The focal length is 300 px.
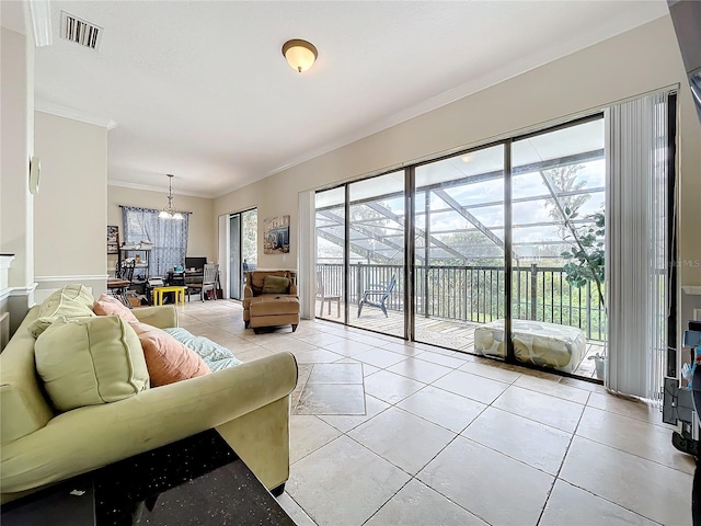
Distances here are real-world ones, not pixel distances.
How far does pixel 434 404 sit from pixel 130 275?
725cm

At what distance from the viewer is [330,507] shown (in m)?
1.32

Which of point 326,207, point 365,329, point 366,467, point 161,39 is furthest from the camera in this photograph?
point 326,207

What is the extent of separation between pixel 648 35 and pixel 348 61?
7.33ft

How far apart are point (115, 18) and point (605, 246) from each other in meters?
4.11

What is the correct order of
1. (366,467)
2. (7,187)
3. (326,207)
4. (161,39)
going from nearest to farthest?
1. (366,467)
2. (7,187)
3. (161,39)
4. (326,207)

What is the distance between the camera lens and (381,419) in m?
2.03

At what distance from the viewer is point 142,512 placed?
691mm

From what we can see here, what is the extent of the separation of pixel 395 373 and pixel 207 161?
200 inches

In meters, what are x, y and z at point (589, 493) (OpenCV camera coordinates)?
(1.10, 1.06, 1.39)

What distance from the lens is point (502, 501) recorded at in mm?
1356

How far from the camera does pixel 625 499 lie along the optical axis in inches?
53.4

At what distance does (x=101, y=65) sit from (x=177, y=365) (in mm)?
3155

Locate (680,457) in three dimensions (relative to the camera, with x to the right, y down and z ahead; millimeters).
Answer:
(1779, 1047, 1626)

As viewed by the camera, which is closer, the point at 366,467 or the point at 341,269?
the point at 366,467

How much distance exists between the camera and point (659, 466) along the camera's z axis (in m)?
1.55

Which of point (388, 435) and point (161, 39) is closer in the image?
point (388, 435)

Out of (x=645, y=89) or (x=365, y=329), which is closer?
(x=645, y=89)

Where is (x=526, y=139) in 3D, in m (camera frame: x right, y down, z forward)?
(1.70, -1.19, 2.92)

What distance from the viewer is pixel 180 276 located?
7.45 metres

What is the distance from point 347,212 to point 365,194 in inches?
16.4

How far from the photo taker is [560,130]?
8.94ft

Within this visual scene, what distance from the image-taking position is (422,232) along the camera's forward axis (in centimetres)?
388
